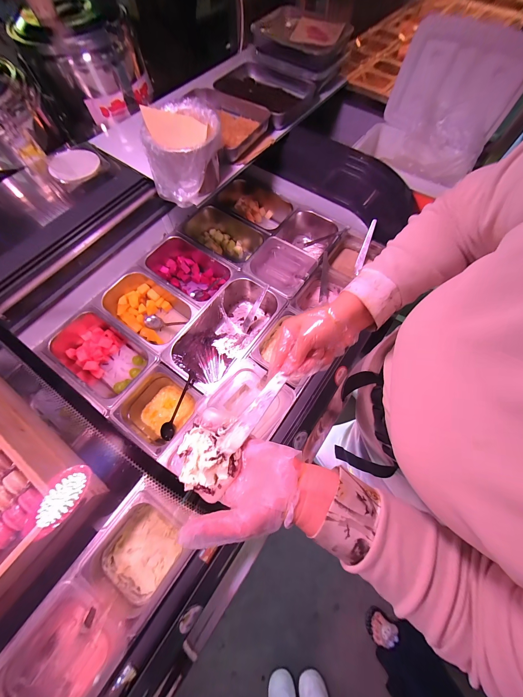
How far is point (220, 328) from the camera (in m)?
0.62
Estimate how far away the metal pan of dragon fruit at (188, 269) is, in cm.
75.4
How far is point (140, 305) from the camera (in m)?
0.64
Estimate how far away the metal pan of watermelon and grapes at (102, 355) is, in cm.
65.3
